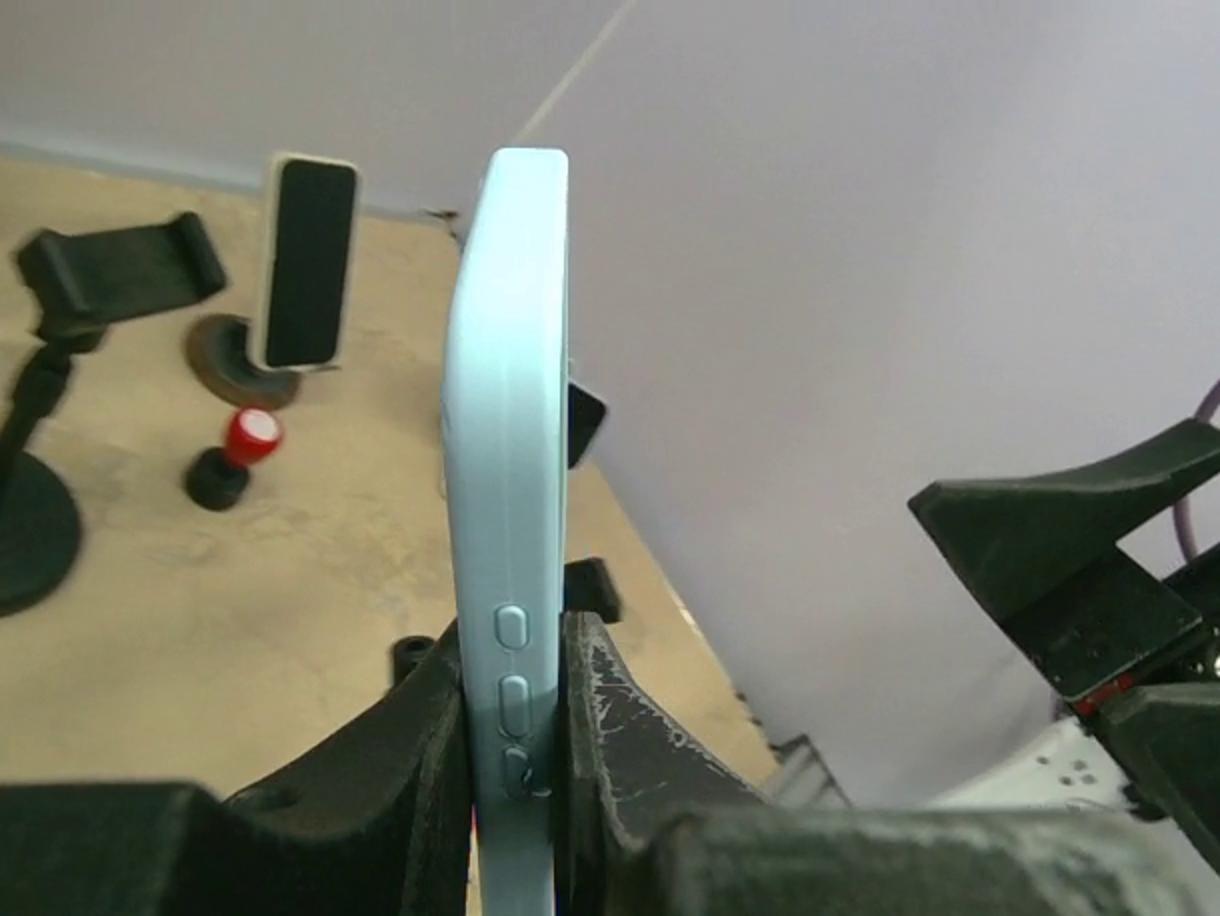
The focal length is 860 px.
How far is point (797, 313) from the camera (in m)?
0.85
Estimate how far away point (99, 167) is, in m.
0.69
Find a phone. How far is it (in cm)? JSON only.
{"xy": [311, 183], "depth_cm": 57.9}
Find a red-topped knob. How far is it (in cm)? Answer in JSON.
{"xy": [253, 429], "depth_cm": 54.2}
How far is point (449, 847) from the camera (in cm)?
9.0
